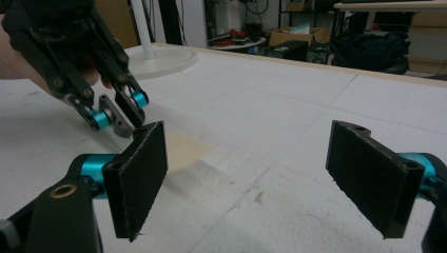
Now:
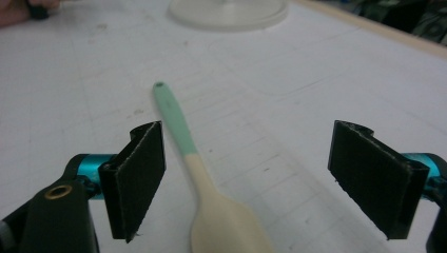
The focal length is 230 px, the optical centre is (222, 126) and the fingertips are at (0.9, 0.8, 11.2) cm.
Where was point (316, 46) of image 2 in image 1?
[222, 74]
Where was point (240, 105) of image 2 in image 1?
[170, 117]
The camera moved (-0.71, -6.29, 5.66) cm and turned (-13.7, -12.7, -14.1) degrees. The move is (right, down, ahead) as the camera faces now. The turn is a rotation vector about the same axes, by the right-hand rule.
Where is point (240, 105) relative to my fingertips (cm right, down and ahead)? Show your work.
Match in image 1: (170, 117)
Lens distortion: small
With the camera's turn undone = (170, 117) rotated by (13.7, 12.7, 14.1) degrees = (231, 55)
Parallax in y = 55 - 105 = -50 px
Pixels from centre = 55 - 126 = -71 px
Depth = (focal length * move down - pixels from centre * move ahead) / parallax = (230 * (-6.29) - (-71) * 5.66) / (-50) = (-1446.7 - (-401.86)) / (-50) = -1044.84 / (-50) = 20.9 cm
Right of the camera = (x - centre x) * depth / focal length = (240 - 222) * 20.9 / 230 = 1.6 cm
Down from the camera = (y - centre y) * depth / focal length = (105 - 126) * 20.9 / 230 = -1.9 cm
Offset = (right, down, depth) - fingertips = (1.6, -1.9, 20.9) - (0.9, 0.8, 11.2) = (0.7, -2.7, 9.7) cm
Would closing now pinch that exact spot? no
